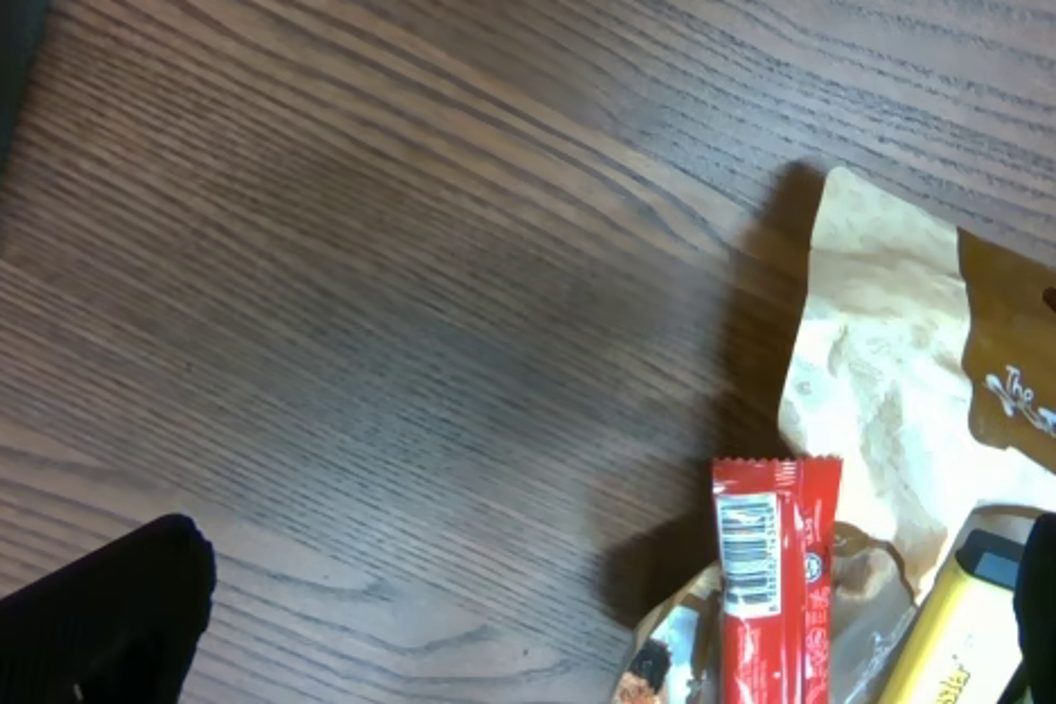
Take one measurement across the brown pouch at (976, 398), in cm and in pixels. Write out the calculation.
True span: about 9.3 cm
Opposite edges: (900, 557), (1041, 266)
Span in the image = sqrt((1041 - 900)^2 + (557 - 266)^2) = 323 px
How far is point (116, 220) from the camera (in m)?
0.21
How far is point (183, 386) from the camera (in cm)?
22.4
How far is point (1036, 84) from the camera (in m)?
0.21
